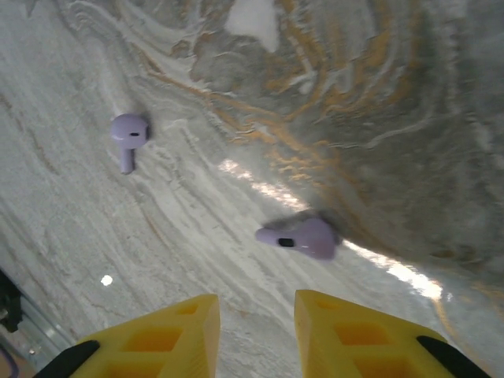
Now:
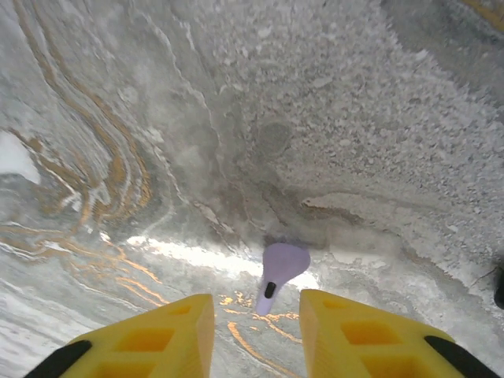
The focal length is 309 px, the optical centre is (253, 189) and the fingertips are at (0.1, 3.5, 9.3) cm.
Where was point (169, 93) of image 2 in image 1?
out of view
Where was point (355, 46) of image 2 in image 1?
out of view
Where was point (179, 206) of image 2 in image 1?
[442, 115]
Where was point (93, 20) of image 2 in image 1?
out of view
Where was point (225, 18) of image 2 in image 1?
out of view
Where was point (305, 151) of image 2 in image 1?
out of view
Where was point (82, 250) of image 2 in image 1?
[289, 141]
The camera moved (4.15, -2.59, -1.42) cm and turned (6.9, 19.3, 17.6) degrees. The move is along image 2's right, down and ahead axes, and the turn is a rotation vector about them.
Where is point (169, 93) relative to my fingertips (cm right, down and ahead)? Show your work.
In image 1: out of view, so can't triangulate
Depth: about 10.1 cm
Right of the camera = (x - centre x) * depth / focal length = (169 - 253) * 10.1 / 309 = -2.7 cm
Down from the camera = (y - centre y) * depth / focal length = (93 - 189) * 10.1 / 309 = -3.1 cm
From the fingertips = (right, down, depth) - fingertips = (-2.7, -3.1, 10.1) - (0.1, 3.5, 9.3) = (-2.8, -6.6, 0.8) cm
Between the fingers? no
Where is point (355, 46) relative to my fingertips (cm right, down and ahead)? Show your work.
In image 1: out of view, so can't triangulate
Depth: about 9.2 cm
Right of the camera = (x - centre x) * depth / focal length = (355 - 253) * 9.2 / 309 = 3.0 cm
Down from the camera = (y - centre y) * depth / focal length = (46 - 189) * 9.2 / 309 = -4.3 cm
From the fingertips = (right, down, depth) - fingertips = (3.0, -4.3, 9.2) - (0.1, 3.5, 9.3) = (2.9, -7.8, -0.1) cm
Between the fingers? no
